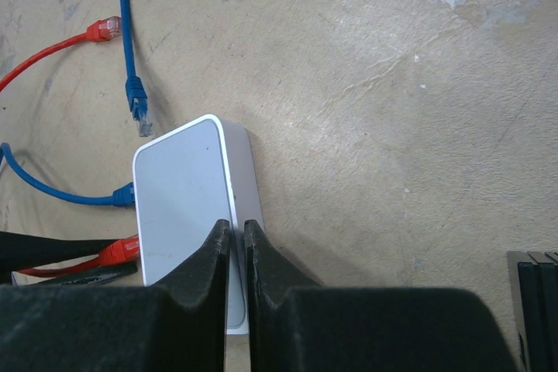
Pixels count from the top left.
Query: How much does the wrist need to advance for the fingertips to be even with the red plug @ <105, 30>, in mm? No need to be exact.
Result: 175
Query: Sideways adjustment for the red plug @ <105, 30>, in mm? No need to be exact.
Result: left by 99
